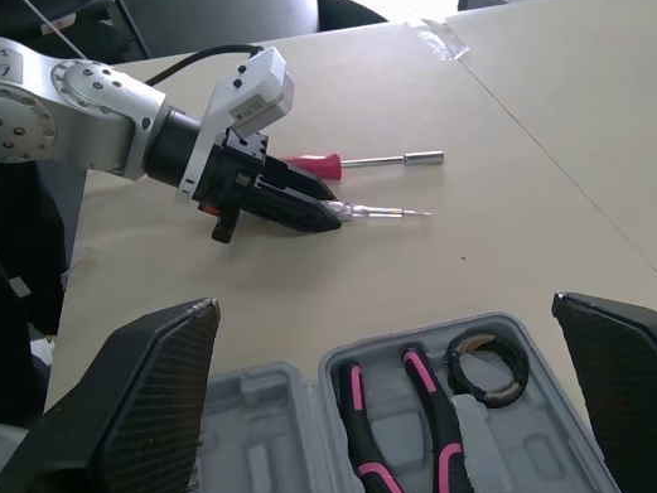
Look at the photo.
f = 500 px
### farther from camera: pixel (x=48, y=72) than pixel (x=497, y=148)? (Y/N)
N

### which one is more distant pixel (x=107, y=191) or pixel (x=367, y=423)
Looks like pixel (x=107, y=191).

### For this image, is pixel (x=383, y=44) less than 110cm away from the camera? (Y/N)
Y

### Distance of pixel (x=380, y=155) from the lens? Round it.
About 44cm.

